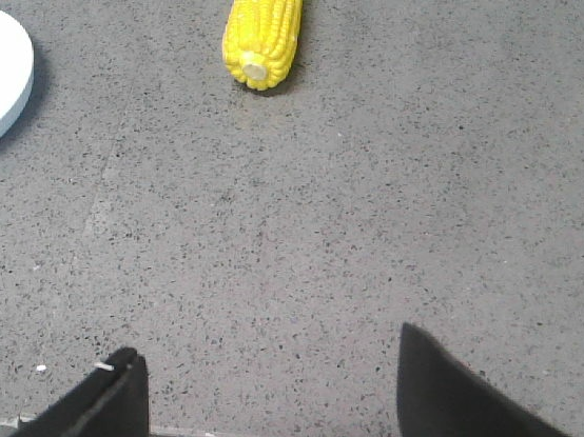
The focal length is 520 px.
> How far must you still advance to be level with the corn @ x=263, y=26? Answer in mm.
288 mm
> Where is the corn @ x=263, y=26 left-right relative to the gripper fingers, and how far? Answer in mm.
left 7 mm
